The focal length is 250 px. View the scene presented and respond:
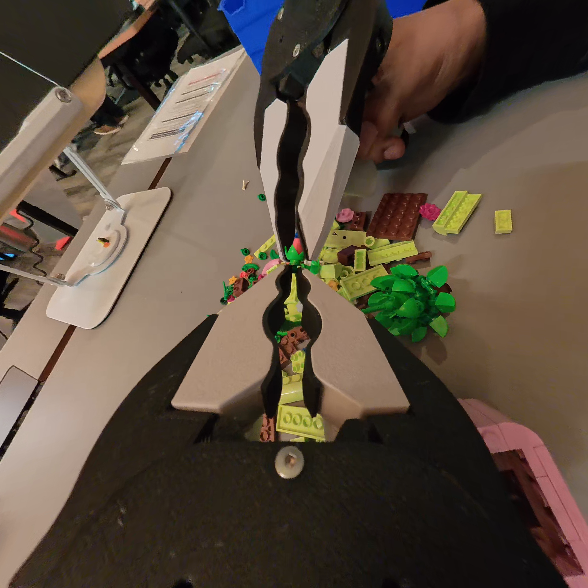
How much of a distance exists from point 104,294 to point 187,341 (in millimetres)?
318

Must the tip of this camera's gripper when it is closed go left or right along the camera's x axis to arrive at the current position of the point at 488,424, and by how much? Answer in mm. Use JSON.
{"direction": "right", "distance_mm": 67}

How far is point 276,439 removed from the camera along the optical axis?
163 mm

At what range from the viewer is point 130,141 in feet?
9.35

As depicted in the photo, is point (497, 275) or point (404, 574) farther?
point (497, 275)

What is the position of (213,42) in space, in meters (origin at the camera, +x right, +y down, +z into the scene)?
(-0.533, -1.660, 1.628)

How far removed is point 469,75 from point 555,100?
0.07m

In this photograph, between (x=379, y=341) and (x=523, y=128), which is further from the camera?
(x=523, y=128)

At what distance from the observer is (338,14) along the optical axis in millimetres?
117

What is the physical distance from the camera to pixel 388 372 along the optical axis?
0.07 m

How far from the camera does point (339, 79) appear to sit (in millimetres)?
116

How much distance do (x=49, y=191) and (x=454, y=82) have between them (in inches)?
96.22

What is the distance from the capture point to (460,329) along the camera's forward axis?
0.483ft

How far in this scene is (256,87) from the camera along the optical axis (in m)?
0.40

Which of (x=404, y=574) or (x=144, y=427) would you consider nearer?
(x=404, y=574)

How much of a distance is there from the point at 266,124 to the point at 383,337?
0.503 feet

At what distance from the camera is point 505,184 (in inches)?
6.74

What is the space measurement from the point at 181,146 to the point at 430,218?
42.7cm

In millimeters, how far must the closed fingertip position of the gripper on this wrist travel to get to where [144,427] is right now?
110

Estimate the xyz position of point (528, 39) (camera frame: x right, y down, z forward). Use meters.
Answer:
(0.157, -0.170, 0.165)

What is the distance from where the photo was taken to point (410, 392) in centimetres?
6.8

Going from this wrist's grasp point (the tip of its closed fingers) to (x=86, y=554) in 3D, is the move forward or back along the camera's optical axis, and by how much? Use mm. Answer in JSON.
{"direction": "back", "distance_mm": 114}

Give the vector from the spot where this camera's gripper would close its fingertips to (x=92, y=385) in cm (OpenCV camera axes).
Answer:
(-21.6, 11.2, 11.1)

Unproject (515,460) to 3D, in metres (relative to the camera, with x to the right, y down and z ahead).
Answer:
(0.077, 0.058, 0.086)

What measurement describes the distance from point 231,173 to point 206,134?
144 millimetres

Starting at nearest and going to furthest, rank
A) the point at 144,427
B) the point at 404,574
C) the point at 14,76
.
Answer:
the point at 404,574
the point at 144,427
the point at 14,76

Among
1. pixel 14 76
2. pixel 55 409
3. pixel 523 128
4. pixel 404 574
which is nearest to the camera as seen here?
pixel 404 574
